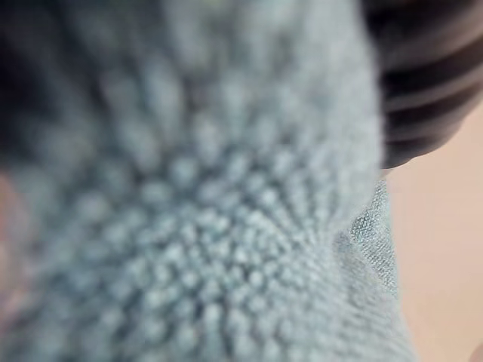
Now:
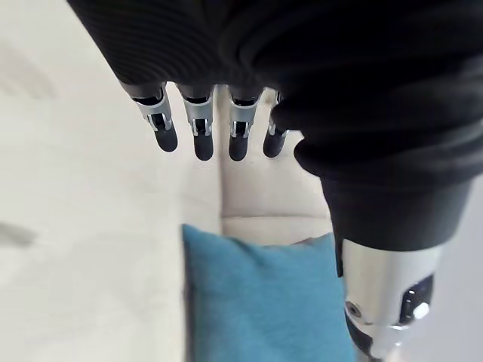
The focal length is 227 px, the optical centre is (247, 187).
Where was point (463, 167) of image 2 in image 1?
moved
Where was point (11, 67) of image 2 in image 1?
out of view
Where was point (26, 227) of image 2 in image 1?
out of view
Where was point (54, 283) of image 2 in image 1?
out of view
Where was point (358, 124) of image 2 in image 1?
on the gripper
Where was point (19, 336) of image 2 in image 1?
out of view
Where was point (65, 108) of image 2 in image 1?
out of view
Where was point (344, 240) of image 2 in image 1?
on the gripper
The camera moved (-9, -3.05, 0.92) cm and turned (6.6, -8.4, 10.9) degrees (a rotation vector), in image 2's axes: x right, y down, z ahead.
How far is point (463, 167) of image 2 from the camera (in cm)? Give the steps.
Same point in image 1: it moved, so can't triangulate
Estimated depth ≈ 5.4 cm
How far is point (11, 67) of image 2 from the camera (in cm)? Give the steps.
Same point in image 1: out of view, so can't triangulate
Estimated depth ≈ 20.0 cm
